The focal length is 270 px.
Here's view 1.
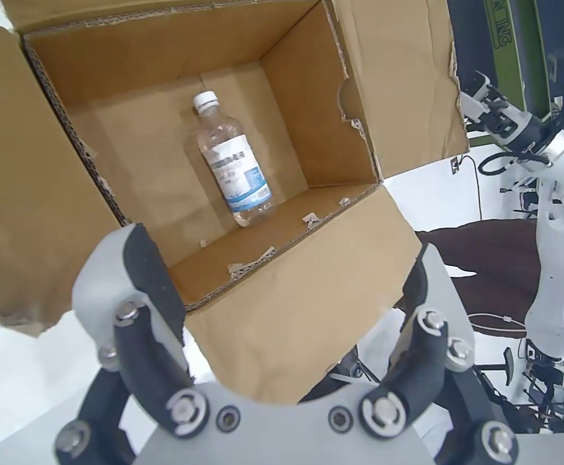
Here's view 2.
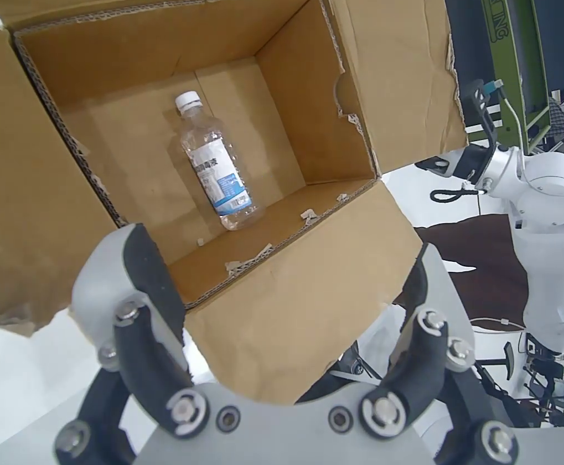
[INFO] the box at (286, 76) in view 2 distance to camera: 38.3 centimeters
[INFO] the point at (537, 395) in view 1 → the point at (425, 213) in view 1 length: 348.7 centimeters
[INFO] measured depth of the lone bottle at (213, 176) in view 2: 34.4 centimeters
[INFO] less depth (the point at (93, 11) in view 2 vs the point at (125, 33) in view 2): The point at (93, 11) in view 2
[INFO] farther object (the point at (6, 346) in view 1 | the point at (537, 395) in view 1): The point at (537, 395) in view 1
